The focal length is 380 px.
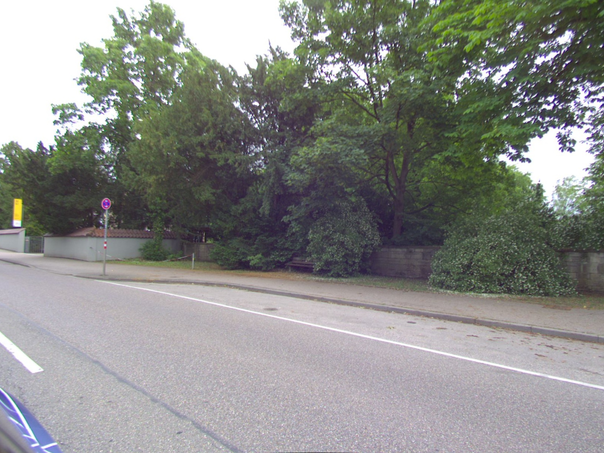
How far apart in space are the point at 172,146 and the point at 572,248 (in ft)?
49.9

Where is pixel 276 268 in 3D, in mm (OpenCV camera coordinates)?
(-1194, 1964, 18060)

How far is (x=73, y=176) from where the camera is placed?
2385 centimetres

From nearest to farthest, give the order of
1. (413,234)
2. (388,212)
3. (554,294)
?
1. (554,294)
2. (413,234)
3. (388,212)

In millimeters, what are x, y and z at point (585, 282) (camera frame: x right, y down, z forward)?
(8701, 1687, 11196)

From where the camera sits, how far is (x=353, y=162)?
443 inches

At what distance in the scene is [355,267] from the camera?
14.6 meters

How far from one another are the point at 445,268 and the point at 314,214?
23.2 feet

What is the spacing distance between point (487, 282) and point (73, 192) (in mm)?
23975

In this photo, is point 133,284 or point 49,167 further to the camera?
point 49,167

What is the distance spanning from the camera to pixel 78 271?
17574 mm

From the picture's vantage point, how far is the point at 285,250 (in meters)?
17.6

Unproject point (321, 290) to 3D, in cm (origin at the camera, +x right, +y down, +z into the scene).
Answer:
(62, 192, 1167)

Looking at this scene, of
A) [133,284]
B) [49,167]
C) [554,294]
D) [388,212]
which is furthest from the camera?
[49,167]

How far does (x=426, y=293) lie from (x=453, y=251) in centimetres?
171

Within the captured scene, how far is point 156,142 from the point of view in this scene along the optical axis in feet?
52.3

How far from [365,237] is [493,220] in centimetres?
518

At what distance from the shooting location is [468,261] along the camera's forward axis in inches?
428

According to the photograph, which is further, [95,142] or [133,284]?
[95,142]

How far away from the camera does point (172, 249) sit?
27.2m

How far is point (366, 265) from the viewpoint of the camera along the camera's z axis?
15639mm

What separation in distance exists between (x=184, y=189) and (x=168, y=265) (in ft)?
17.8

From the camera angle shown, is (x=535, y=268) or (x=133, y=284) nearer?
(x=535, y=268)
